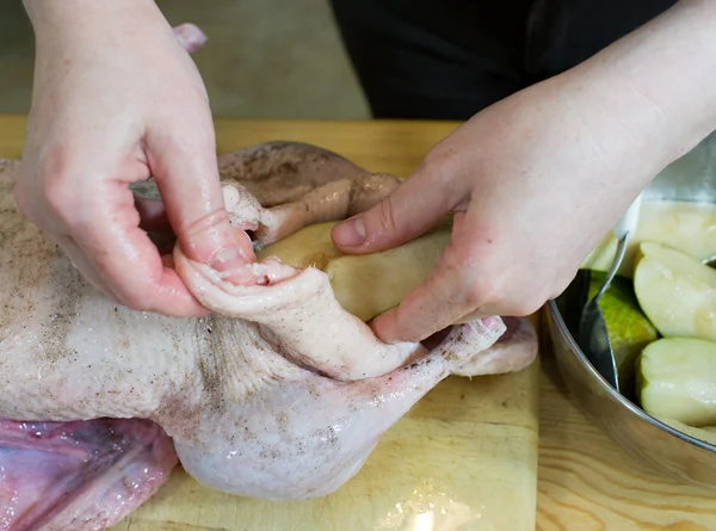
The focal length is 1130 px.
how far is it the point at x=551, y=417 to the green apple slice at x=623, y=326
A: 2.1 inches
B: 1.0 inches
A
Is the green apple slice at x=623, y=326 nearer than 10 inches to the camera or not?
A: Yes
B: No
B
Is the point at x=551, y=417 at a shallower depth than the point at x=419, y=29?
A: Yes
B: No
A
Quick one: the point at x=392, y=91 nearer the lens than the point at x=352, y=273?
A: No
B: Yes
A
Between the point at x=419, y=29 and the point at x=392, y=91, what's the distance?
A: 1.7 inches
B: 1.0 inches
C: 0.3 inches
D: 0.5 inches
A
